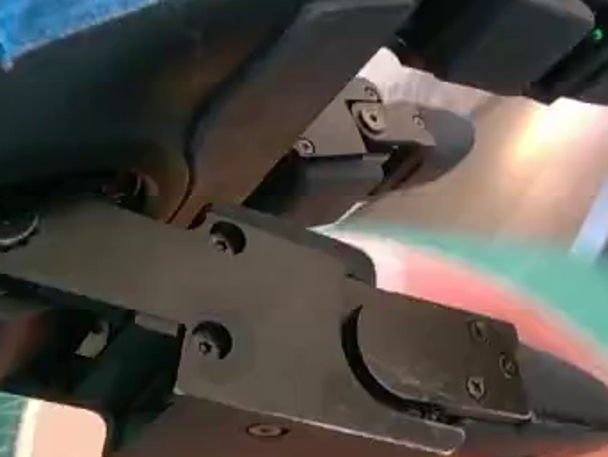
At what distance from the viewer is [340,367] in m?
0.083

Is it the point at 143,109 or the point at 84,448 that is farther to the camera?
the point at 84,448

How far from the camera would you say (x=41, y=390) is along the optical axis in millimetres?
76

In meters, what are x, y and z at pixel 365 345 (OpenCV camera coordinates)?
(0.008, 0.015, 0.086)

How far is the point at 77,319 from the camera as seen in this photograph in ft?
0.228

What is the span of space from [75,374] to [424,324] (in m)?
0.045

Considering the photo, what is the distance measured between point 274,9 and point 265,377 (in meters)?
0.036

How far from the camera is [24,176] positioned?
6.4 cm

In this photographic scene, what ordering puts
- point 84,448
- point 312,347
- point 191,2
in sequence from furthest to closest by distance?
1. point 84,448
2. point 312,347
3. point 191,2

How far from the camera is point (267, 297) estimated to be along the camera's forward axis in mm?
78

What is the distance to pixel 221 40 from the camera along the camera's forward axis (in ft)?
0.209

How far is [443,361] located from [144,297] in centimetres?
4.3

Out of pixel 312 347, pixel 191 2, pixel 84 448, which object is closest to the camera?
pixel 191 2

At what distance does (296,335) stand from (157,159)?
0.024 metres

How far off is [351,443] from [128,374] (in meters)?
0.028

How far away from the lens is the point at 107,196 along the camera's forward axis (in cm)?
7.4

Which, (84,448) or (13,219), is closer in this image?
(13,219)

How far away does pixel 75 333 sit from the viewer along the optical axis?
7.1cm

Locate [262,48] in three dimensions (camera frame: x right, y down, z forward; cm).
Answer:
(-0.4, -1.7, 6.7)

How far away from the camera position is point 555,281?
0.527 metres

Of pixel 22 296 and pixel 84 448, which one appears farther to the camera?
pixel 84 448

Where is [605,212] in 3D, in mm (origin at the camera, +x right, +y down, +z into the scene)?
(493, -27, 1095)
